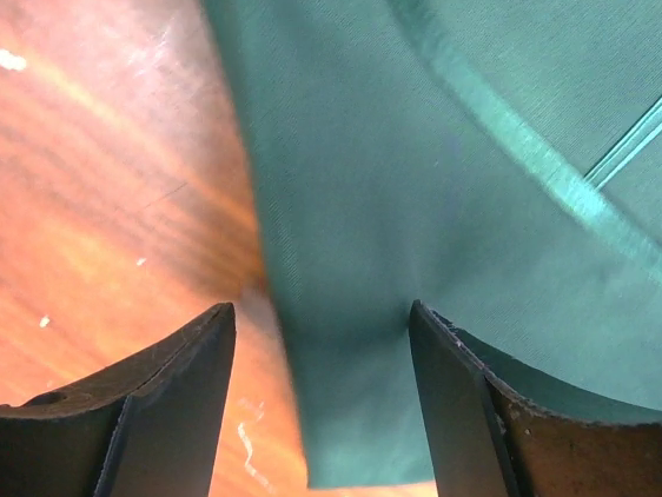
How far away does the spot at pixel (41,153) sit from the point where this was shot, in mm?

It's about 135 mm away.

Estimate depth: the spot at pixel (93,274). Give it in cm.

That's 15.5 cm.

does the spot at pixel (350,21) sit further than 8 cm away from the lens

yes

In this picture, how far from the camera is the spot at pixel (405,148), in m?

It's 0.135 m away.

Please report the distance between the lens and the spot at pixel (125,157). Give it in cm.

It's roughly 13.6 cm from the lens.

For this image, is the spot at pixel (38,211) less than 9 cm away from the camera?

no

